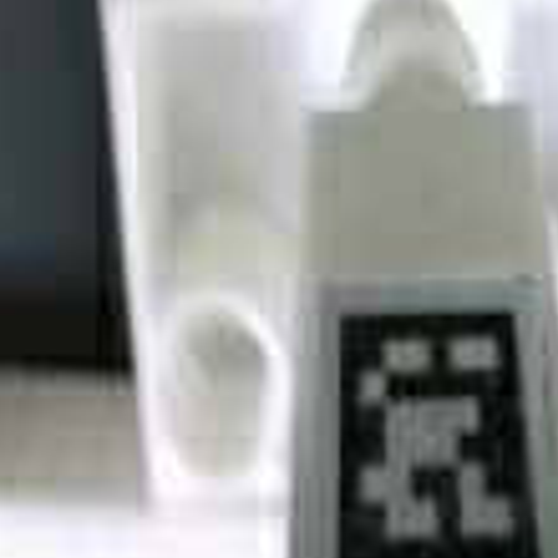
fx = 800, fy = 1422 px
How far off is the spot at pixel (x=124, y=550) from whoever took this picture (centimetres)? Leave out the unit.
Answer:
19.6
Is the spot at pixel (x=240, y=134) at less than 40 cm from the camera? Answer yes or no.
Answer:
Yes
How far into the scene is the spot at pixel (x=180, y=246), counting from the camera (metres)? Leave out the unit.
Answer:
0.193
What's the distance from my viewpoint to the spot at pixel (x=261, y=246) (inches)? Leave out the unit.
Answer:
7.6
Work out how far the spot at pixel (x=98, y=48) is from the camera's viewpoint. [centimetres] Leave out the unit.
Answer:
19.0
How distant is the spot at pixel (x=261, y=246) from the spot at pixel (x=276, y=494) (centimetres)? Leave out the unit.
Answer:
3.3
